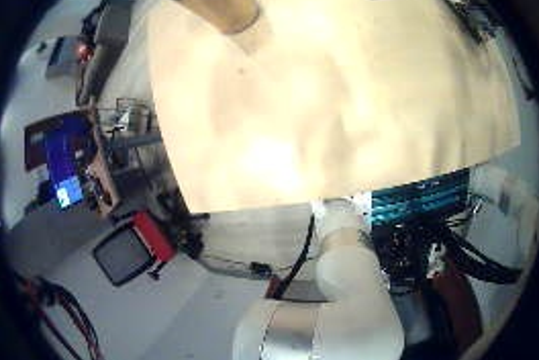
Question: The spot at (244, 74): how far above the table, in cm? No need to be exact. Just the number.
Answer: 0

